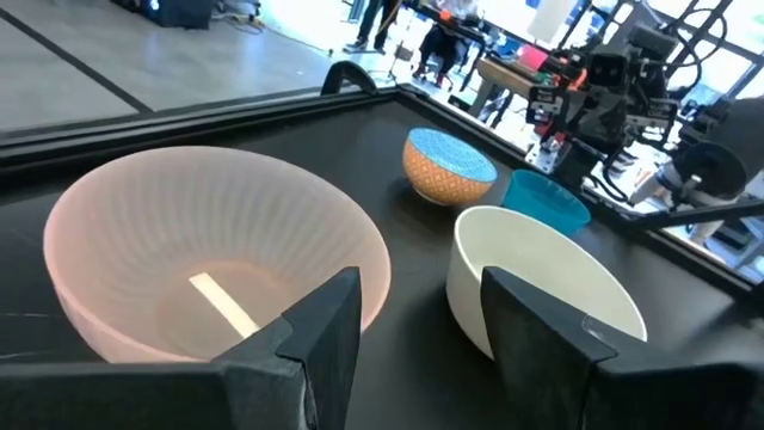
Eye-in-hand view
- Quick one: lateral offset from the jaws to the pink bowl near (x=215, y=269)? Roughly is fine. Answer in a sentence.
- With respect to the gripper tips, the lateral displacement of the pink bowl near (x=215, y=269) is 13 cm left.
